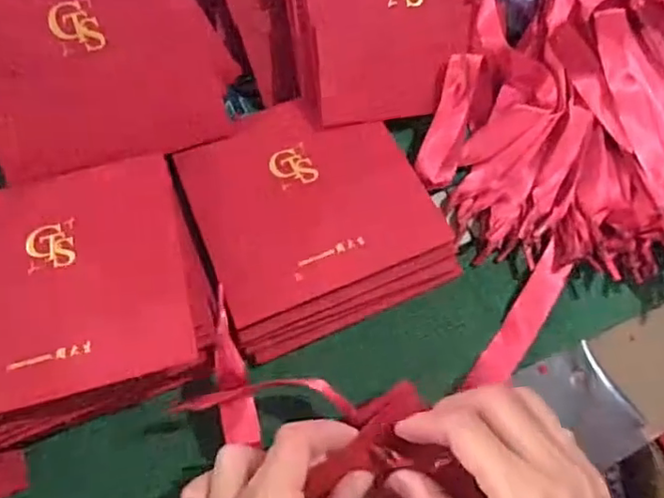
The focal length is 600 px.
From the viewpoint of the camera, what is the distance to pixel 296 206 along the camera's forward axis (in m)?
0.38

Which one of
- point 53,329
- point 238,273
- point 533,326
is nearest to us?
point 53,329

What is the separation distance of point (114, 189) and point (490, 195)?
0.787ft

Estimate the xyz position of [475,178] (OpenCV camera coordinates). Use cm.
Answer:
(9.6, -4.8, 40.9)

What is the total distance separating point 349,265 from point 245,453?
11.8 centimetres

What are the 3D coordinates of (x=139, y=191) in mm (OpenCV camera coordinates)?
(-118, -36, 359)

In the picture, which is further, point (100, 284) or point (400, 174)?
point (400, 174)

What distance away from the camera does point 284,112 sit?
40.5 centimetres

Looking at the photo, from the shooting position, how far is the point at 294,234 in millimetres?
366

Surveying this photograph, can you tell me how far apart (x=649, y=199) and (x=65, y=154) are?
36.2 centimetres

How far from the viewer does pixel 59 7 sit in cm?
33.4

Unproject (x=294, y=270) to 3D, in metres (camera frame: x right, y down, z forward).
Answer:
(-0.023, 0.012, 0.353)

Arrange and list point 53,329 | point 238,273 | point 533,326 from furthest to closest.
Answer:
1. point 533,326
2. point 238,273
3. point 53,329

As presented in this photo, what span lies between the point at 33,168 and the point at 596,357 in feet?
1.20

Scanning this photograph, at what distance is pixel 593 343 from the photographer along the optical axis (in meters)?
0.39

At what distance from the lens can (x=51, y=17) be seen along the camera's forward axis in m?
0.33

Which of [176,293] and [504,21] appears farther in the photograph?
[504,21]

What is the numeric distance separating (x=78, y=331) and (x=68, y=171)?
0.358 ft

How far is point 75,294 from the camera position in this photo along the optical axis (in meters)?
0.32

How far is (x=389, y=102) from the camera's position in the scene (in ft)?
1.33

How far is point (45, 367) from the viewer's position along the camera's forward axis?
0.30m

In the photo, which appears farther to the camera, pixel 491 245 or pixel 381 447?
pixel 491 245

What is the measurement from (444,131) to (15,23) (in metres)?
0.27
